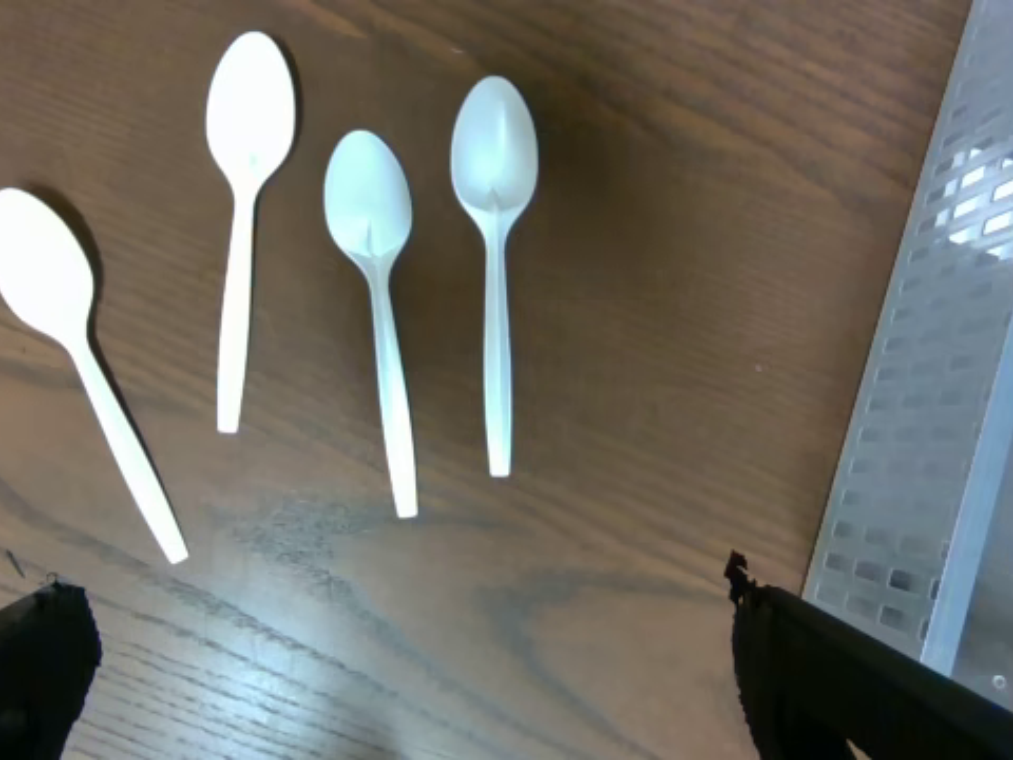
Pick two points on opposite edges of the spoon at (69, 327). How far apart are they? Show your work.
Real size ≈ 17.0 cm
Edge pixels: (1, 191), (185, 558)
Size in pixels = √((185 - 1)² + (558 - 191)²) = 411 px
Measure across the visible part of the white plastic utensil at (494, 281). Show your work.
Real size ≈ 17.1 cm
Edge pixels: (494, 77), (494, 476)
Size in pixels = 476 - 77 = 399 px
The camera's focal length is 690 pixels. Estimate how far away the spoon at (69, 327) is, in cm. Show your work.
Distance = focal length · real size / size in pixels = 690 · 17.0 / 411 = 28.5 cm
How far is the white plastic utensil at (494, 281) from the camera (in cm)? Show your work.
Distance = focal length · real size / size in pixels = 690 · 17.1 / 399 = 29.6 cm
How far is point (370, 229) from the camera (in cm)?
29.2
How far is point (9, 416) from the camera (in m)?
0.287
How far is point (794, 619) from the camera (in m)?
0.081
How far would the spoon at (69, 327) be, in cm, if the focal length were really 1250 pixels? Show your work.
Distance = focal length · real size / size in pixels = 1250 · 17.0 / 411 = 51.7 cm
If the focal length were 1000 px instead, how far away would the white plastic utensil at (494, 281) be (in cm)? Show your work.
Distance = focal length · real size / size in pixels = 1000 · 17.1 / 399 = 42.9 cm
